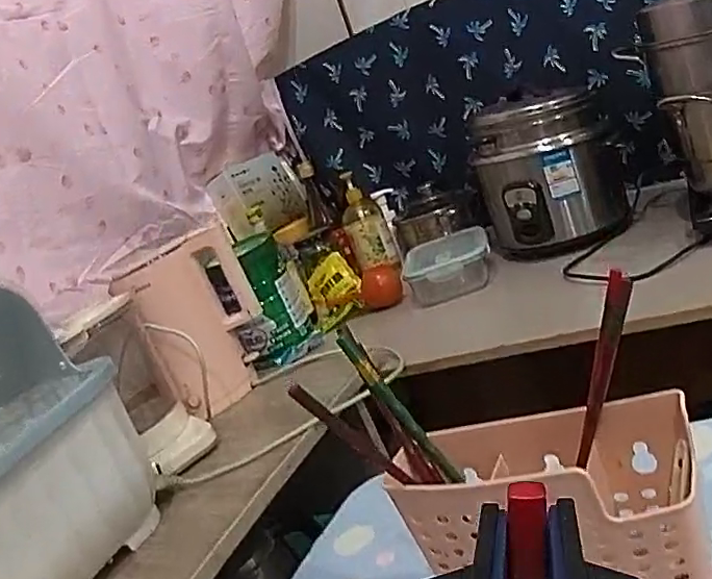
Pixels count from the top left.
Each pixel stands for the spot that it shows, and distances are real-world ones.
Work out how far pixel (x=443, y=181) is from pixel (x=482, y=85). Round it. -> About 10 in
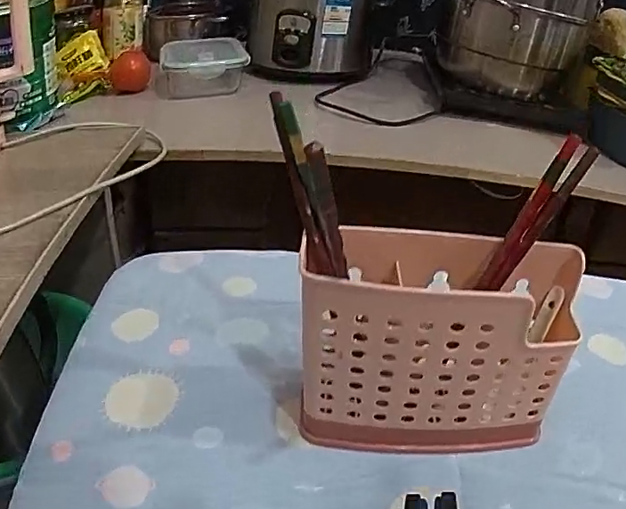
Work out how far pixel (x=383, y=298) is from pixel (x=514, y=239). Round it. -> About 4 in
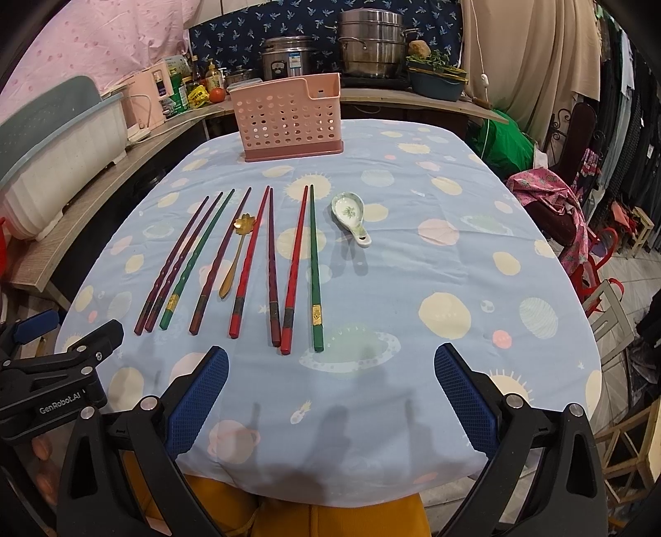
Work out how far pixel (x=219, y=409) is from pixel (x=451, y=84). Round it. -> About 42 in
